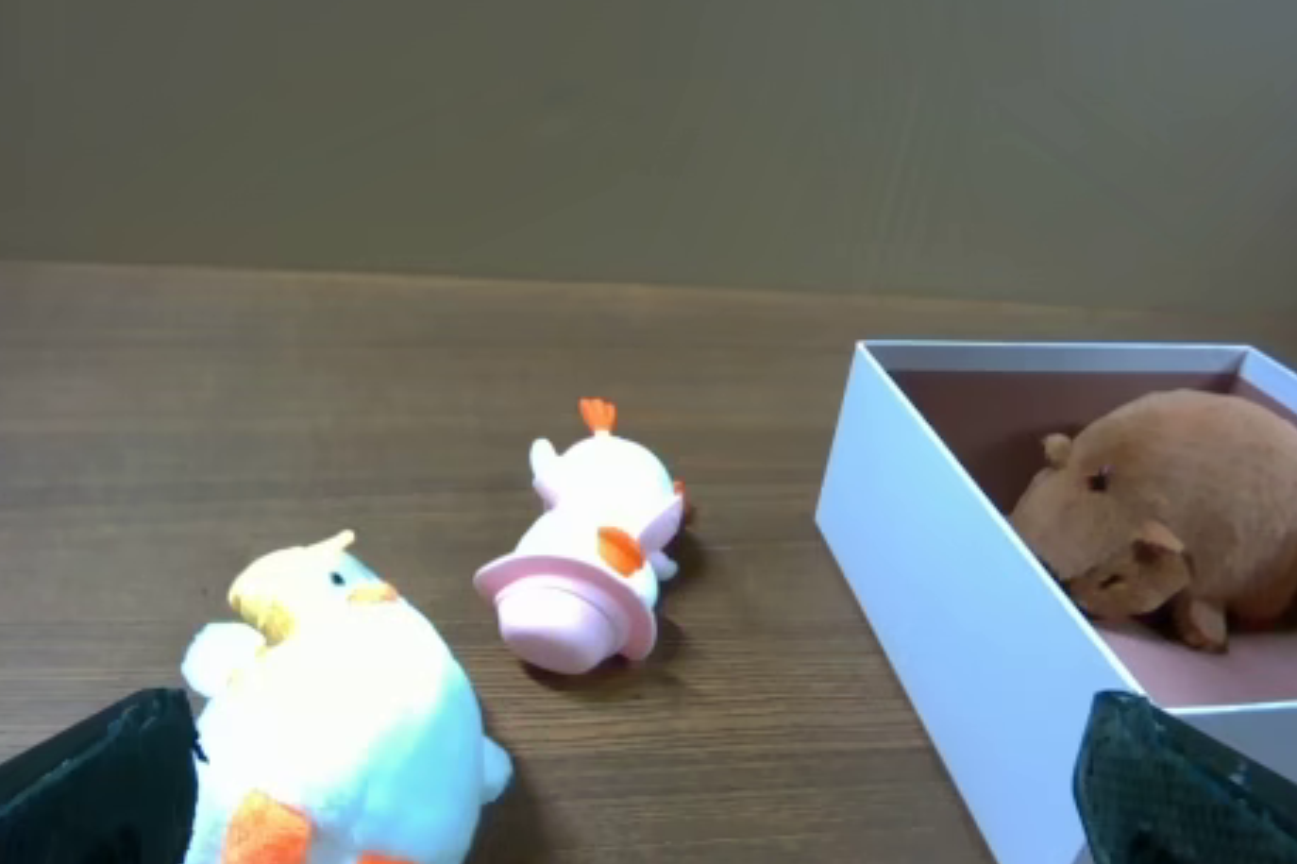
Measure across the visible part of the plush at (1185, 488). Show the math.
True span ≈ 9.4 cm
Endpoints: (1127, 615), (1228, 397)
Apparent span = √((1228 - 1127)² + (615 - 397)²) = 240 px
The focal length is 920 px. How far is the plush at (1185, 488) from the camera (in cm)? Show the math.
Depth = focal length · true span / apparent span = 920 · 9.4 / 240 = 36.0 cm
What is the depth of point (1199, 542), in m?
0.33
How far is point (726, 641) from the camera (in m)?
0.35
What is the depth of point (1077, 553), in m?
0.36
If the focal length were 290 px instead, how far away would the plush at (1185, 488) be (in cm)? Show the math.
Depth = focal length · true span / apparent span = 290 · 9.4 / 240 = 11.4 cm
